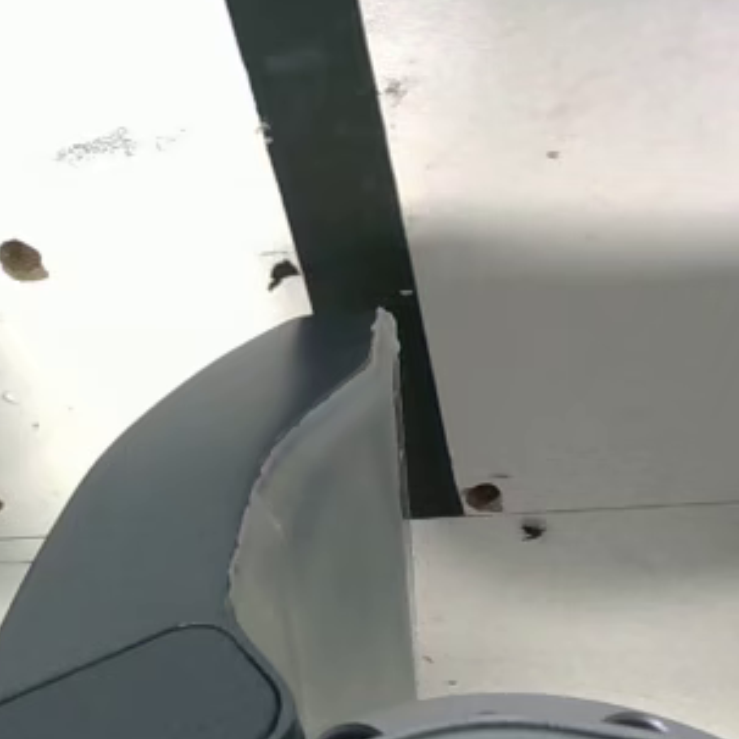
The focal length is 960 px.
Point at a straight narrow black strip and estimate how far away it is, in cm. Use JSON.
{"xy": [320, 118], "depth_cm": 15.3}
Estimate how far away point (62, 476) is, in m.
0.210
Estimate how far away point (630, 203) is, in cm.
15.6
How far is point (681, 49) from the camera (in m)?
0.140
